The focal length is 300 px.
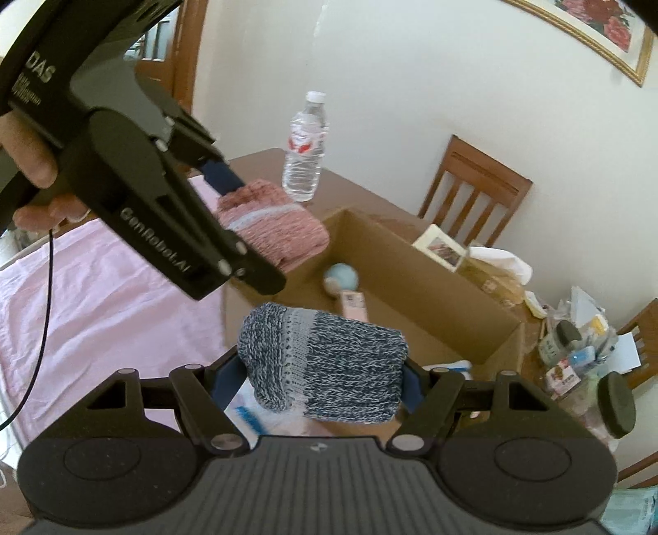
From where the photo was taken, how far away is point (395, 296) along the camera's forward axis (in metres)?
0.409

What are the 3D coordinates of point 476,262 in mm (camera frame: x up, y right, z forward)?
(31, 249, 439)

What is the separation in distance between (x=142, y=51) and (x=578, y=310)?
308.5cm

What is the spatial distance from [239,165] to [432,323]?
526 mm

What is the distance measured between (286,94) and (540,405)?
5.362ft

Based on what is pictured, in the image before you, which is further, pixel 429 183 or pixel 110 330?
pixel 429 183

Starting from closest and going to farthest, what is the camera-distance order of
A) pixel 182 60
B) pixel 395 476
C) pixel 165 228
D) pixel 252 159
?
1. pixel 395 476
2. pixel 165 228
3. pixel 252 159
4. pixel 182 60

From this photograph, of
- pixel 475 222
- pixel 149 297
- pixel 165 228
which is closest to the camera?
pixel 165 228

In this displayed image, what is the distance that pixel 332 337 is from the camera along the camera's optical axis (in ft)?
0.381

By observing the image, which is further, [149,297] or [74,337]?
[149,297]

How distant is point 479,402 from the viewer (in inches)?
3.02

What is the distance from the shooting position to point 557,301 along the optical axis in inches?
41.20

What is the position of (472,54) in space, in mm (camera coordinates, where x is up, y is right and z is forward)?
(867, 585, 811)

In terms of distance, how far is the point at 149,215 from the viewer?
92 mm

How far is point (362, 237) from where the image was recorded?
1.307 feet

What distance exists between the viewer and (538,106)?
0.770 meters

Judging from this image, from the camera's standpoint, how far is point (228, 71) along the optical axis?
1454 mm

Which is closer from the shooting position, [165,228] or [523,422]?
[523,422]

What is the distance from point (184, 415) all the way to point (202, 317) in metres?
0.291

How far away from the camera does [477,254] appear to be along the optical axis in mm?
437

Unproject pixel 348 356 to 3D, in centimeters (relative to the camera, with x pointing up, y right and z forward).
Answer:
(-2.8, 1.1, 11.4)

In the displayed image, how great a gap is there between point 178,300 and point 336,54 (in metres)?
1.323

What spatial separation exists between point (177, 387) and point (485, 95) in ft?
4.194
